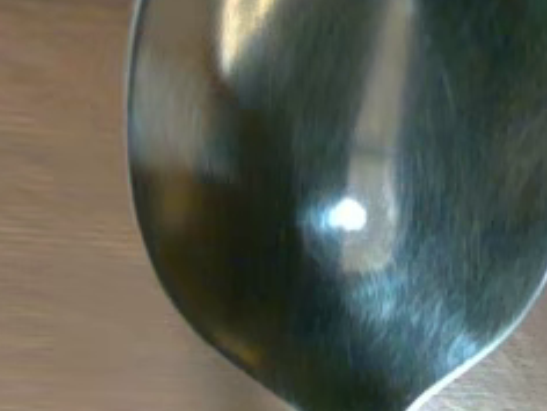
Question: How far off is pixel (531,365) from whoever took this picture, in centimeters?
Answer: 16.7 cm

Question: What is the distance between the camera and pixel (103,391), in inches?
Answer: 6.5 in

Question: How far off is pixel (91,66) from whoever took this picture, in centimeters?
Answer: 14.8 cm

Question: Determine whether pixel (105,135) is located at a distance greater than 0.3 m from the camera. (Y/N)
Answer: N

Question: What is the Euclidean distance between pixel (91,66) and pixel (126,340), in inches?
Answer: 2.3 in

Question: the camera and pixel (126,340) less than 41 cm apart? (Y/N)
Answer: Y

